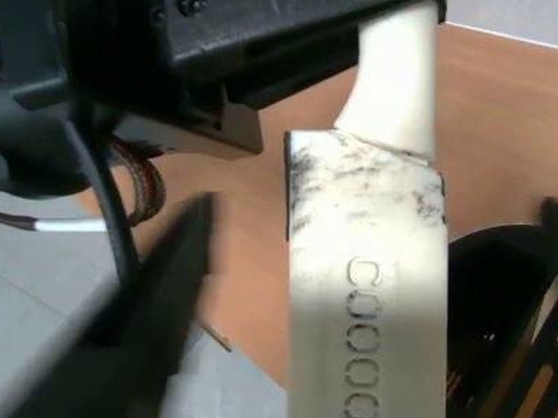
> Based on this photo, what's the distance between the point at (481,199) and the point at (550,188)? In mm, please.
About 75 millimetres.
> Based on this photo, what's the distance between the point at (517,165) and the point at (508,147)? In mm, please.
About 32 millimetres.
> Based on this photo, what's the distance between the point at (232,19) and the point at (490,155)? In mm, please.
About 500 millimetres.
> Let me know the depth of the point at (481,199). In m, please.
About 0.505 metres.
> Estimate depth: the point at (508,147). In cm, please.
About 53.9 centimetres.
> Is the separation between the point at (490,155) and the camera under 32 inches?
Yes.
